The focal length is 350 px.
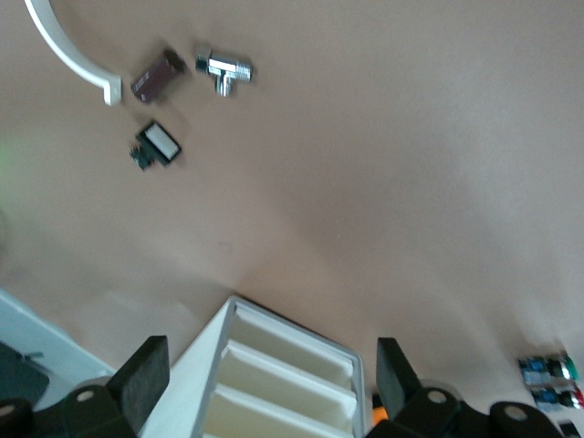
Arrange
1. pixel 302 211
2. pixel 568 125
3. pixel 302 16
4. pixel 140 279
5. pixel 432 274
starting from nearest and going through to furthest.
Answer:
1. pixel 302 16
2. pixel 568 125
3. pixel 302 211
4. pixel 432 274
5. pixel 140 279

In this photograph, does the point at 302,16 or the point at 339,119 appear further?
the point at 339,119

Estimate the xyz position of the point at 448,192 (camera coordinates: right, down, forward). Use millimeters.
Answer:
(192, -37, 441)

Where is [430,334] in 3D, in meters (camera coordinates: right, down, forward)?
(0.236, 0.194, 0.613)

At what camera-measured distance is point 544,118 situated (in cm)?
37.2

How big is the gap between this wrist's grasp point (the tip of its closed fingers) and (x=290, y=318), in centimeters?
48.4

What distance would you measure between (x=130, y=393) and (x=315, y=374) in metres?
0.564

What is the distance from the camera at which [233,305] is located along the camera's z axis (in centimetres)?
58.9

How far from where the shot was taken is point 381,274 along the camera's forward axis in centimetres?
54.2

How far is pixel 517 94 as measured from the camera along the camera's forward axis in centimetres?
36.1

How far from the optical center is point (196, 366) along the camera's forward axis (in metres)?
0.579

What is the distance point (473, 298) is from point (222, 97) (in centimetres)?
46.9

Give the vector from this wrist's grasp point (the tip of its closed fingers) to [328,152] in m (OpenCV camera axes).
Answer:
(0.050, -0.147, 0.265)

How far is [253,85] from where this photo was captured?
0.391 meters

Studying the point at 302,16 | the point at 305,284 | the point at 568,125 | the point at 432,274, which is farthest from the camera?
the point at 305,284

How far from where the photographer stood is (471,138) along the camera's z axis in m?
0.395

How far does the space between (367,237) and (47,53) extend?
452mm

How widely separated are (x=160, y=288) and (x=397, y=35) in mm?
541

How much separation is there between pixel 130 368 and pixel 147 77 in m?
0.346

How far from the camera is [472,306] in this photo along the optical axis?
0.557 m

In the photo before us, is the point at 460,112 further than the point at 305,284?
No

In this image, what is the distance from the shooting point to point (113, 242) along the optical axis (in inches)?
22.69

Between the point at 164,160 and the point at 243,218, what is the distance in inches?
5.36

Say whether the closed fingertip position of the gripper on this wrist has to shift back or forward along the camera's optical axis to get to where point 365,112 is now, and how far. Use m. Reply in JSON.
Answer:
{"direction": "forward", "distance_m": 0.229}

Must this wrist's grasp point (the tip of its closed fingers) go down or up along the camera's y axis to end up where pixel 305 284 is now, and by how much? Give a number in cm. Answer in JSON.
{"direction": "down", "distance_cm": 3.8}

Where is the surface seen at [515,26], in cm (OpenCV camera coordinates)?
(20.5, -18.3, 32.6)

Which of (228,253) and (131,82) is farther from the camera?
(228,253)
